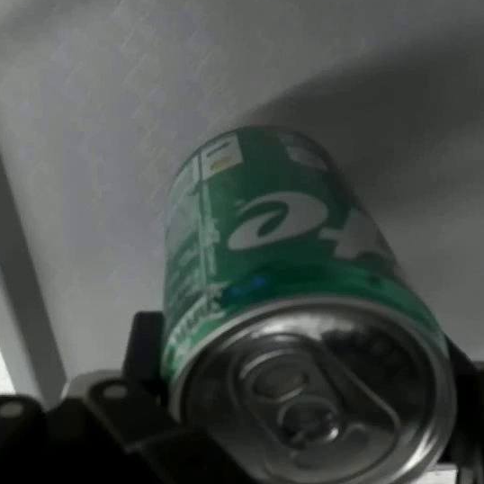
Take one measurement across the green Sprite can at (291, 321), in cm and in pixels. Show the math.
Actual size ≈ 5.5 cm
Edges: (170, 398), (394, 258)
Apparent size = √((394 − 170)² + (398 − 258)²) = 264 px
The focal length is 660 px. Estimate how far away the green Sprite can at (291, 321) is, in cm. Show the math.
Depth = focal length × actual size / apparent size = 660 × 5.5 / 264 = 13.8 cm
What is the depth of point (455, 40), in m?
0.220
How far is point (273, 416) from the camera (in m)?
0.134
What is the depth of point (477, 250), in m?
0.266
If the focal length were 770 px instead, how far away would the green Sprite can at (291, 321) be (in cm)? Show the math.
Depth = focal length × actual size / apparent size = 770 × 5.5 / 264 = 16.0 cm
